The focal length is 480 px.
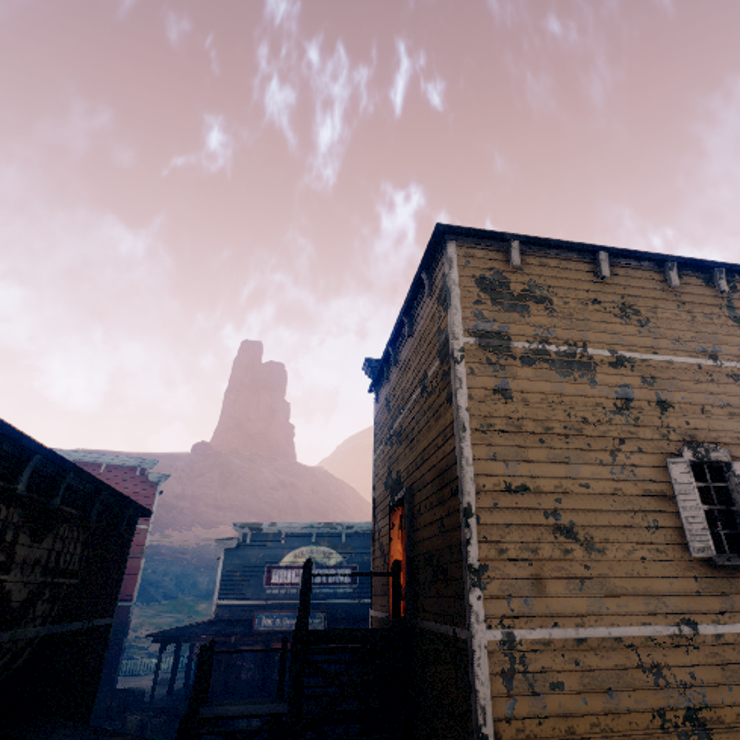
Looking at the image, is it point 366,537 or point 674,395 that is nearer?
point 674,395

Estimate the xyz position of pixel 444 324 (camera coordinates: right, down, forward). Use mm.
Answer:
(1304, -800, 8202)

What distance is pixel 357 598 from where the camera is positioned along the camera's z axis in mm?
27207

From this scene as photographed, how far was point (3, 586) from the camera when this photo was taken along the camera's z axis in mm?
6592

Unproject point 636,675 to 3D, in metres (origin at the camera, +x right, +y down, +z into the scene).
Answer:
(3.32, 3.75, 6.12)

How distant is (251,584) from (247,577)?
1.53 feet

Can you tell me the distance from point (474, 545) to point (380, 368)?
7800 millimetres

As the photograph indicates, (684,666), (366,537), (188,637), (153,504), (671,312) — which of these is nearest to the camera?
(684,666)

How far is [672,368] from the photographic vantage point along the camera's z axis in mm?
8049

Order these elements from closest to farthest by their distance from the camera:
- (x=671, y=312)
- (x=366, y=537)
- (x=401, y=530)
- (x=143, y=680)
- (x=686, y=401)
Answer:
(x=686, y=401)
(x=671, y=312)
(x=401, y=530)
(x=366, y=537)
(x=143, y=680)

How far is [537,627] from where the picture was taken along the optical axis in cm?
617

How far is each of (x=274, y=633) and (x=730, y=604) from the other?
22.4 meters

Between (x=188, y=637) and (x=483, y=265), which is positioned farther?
(x=188, y=637)

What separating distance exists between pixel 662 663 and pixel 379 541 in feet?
25.1

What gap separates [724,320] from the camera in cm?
866

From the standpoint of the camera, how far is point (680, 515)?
275 inches

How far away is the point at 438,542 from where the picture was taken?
774cm

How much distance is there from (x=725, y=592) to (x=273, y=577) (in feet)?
81.2

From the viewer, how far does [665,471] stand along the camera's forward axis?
7262mm

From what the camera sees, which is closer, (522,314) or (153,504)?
(522,314)

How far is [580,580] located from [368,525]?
898 inches

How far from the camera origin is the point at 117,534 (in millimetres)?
10431

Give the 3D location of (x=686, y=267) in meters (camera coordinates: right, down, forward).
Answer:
(6.30, -2.05, 9.04)
